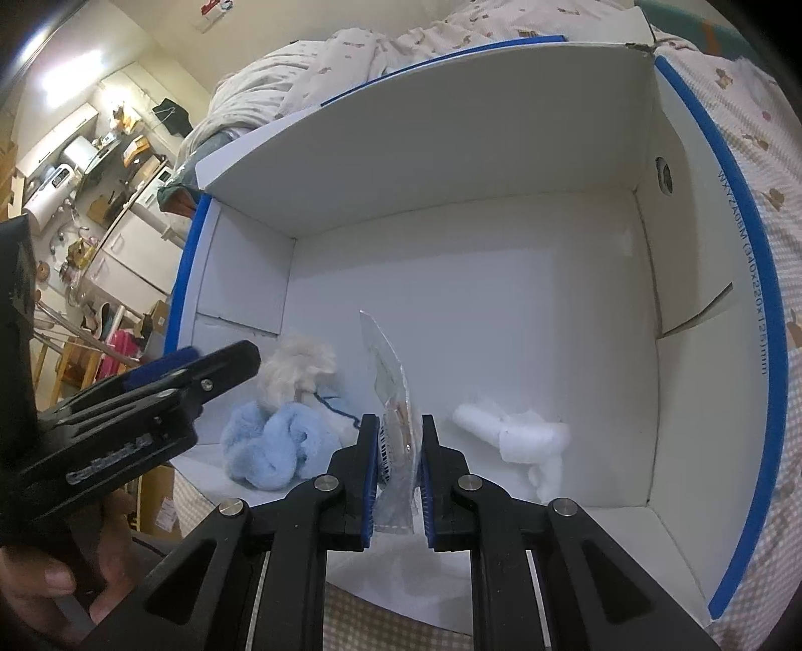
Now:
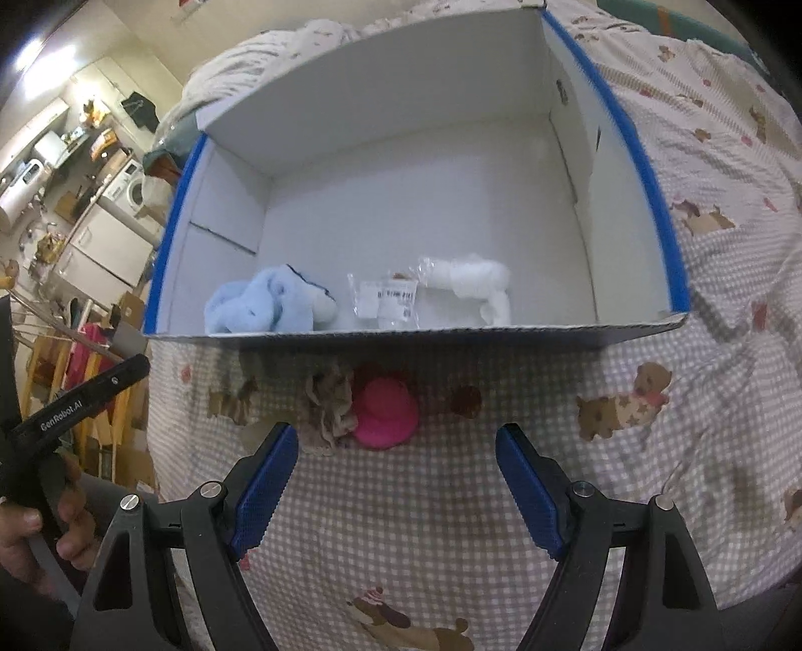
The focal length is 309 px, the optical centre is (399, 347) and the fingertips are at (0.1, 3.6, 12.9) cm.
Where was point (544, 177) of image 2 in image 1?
[627, 285]
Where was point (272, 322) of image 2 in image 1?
[294, 475]
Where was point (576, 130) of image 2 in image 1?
[679, 240]
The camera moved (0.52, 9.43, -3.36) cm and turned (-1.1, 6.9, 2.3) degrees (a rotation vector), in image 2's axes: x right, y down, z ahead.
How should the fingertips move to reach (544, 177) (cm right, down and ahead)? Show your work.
In image 1: (627, 285)
Lens distortion: too large to triangulate
Depth: about 20.4 cm
Right of the camera: about 11.9 cm
Down from the camera: about -13.9 cm
Offset = (right, down, depth) - fingertips = (11.9, -13.9, 20.4) - (0.1, 3.6, 12.9) = (11.8, -17.5, 7.5) cm
Between the fingers? no
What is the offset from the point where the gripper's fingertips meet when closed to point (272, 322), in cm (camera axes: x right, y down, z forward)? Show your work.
In image 1: (294, 475)
Lens distortion: too large to triangulate
Depth: about 20.1 cm
Right of the camera: about -8.7 cm
Down from the camera: about -1.7 cm
Offset = (right, down, depth) - fingertips = (-8.7, -1.7, 20.1) - (0.1, 3.6, 12.9) = (-8.8, -5.3, 7.2) cm
Between the fingers? no
